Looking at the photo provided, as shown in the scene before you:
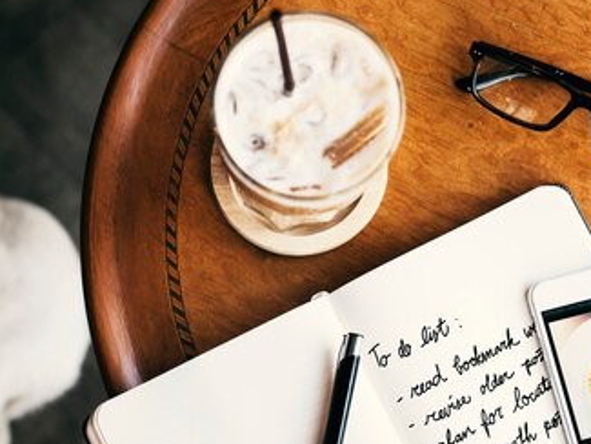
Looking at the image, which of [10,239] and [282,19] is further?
[10,239]

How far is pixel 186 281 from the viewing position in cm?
72

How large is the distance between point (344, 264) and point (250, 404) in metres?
0.13

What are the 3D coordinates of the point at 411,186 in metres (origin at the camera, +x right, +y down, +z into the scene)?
(0.09, -0.03, 0.74)

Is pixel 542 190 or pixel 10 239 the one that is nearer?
pixel 542 190

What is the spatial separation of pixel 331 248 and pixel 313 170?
0.10m

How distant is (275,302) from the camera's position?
28.3 inches

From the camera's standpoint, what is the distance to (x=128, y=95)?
0.74 metres

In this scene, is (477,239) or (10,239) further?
(10,239)

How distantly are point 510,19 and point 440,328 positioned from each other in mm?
258

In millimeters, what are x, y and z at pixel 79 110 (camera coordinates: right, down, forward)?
(-312, -161, 1329)

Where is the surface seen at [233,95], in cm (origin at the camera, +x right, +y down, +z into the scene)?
(-4, -9, 64)

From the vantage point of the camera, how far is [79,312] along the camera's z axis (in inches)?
43.5

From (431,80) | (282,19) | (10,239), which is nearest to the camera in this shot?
(282,19)

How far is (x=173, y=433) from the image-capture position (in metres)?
0.68

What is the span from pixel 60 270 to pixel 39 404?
0.20 metres

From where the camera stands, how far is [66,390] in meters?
1.21

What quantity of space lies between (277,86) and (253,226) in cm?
13

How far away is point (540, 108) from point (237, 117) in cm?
26

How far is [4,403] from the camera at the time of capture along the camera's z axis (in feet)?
3.69

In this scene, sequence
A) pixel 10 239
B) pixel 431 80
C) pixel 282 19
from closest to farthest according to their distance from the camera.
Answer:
pixel 282 19
pixel 431 80
pixel 10 239

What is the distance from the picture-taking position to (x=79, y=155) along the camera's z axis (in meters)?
1.32

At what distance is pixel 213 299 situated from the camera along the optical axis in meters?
0.72
